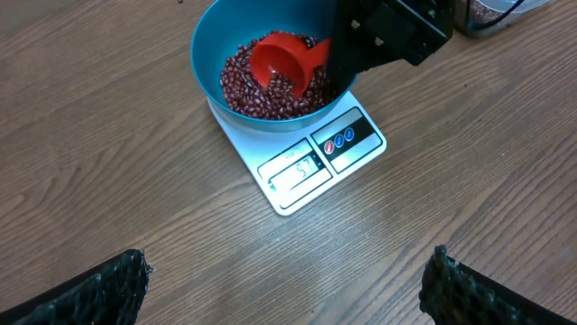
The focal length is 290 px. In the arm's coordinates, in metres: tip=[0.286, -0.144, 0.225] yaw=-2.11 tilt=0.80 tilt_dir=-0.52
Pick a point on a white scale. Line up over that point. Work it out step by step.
White scale: pixel (299, 161)
Where the gripper would land: (291, 267)
Error right in the image ≈ 0.008 m
Error up in the image ≈ 0.115 m
Image right, in the arm's axes = (cos(yaw), sin(yaw)) = (cos(-2.11), sin(-2.11)) = (-0.513, -0.858)
Image up, in the arm's axes = (-sin(yaw), cos(yaw)) = (0.858, -0.513)
Move = error right × image right + error up × image up = 0.008 × (-0.513, -0.858) + 0.115 × (0.858, -0.513) = (0.095, -0.066) m
Goal = tip + move = (0.286, -0.144) + (0.095, -0.066) = (0.381, -0.210) m
Distance to move = √(0.095² + (-0.066)²) = 0.116 m
Lined up to begin with (within 0.02 m)? 0.116 ≥ 0.02, so no
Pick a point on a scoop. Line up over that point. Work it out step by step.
Scoop: pixel (283, 55)
Where the gripper would land: (291, 267)
Error right in the image ≈ -0.009 m
Error up in the image ≈ 0.188 m
Image right, in the arm's axes = (cos(yaw), sin(yaw)) = (cos(-2.11), sin(-2.11)) = (-0.513, -0.858)
Image up, in the arm's axes = (-sin(yaw), cos(yaw)) = (0.858, -0.513)
Move = error right × image right + error up × image up = -0.009 × (-0.513, -0.858) + 0.188 × (0.858, -0.513) = (0.166, -0.089) m
Goal = tip + move = (0.286, -0.144) + (0.166, -0.089) = (0.452, -0.233) m
Distance to move = √(0.166² + (-0.089)²) = 0.188 m
Lined up to begin with (within 0.02 m)? 0.188 ≥ 0.02, so no
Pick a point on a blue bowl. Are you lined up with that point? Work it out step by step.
Blue bowl: pixel (237, 21)
Where the gripper would land: (291, 267)
Error right in the image ≈ -0.063 m
Error up in the image ≈ 0.262 m
Image right, in the arm's axes = (cos(yaw), sin(yaw)) = (cos(-2.11), sin(-2.11)) = (-0.513, -0.858)
Image up, in the arm's axes = (-sin(yaw), cos(yaw)) = (0.858, -0.513)
Move = error right × image right + error up × image up = -0.063 × (-0.513, -0.858) + 0.262 × (0.858, -0.513) = (0.257, -0.080) m
Goal = tip + move = (0.286, -0.144) + (0.257, -0.080) = (0.543, -0.224) m
Distance to move = √(0.257² + (-0.080)²) = 0.269 m
Lined up (within 0.02 m)? 0.269 ≥ 0.02, so no
